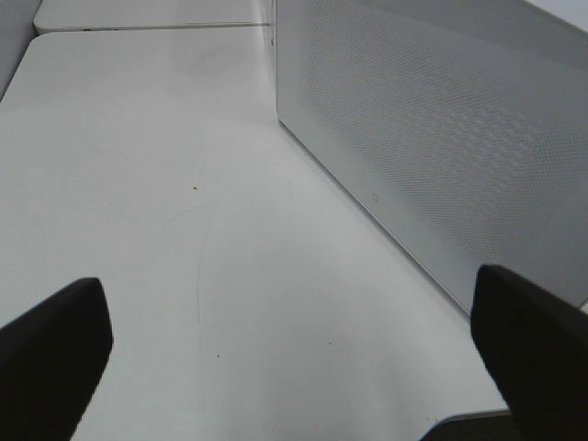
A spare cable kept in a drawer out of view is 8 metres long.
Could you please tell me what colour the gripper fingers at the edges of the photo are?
The gripper fingers are black.

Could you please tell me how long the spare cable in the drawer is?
The spare cable is 8 metres long.

Can you tell me which is farther away, pixel (x=111, y=287) or pixel (x=60, y=97)? Use a full sentence.
Seen from the camera, of pixel (x=111, y=287) and pixel (x=60, y=97) the further one is pixel (x=60, y=97).

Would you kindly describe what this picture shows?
The picture shows a mostly bare white surface with a few small marks, a grey panel with a finely dotted texture on the right, and two black gripper fingers at the sides.

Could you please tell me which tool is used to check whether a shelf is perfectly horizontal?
A spirit level

Identify the one closer to the camera: pixel (x=271, y=59) or pixel (x=47, y=168). Use a full sentence.
Of pixel (x=271, y=59) and pixel (x=47, y=168), the camera is closer to pixel (x=47, y=168).

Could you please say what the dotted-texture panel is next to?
It is next to the flat, pale surface.

Please compare pixel (x=28, y=181) and the spot located at (x=441, y=138) and say which is nearer to the camera. Use a full sentence.
Between the spot located at (x=441, y=138) and pixel (x=28, y=181), the nearer to the camera turns out to be the spot located at (x=441, y=138).

how about pixel (x=256, y=108), is it farther than 100cm from the camera
Reply YES or NO.
NO

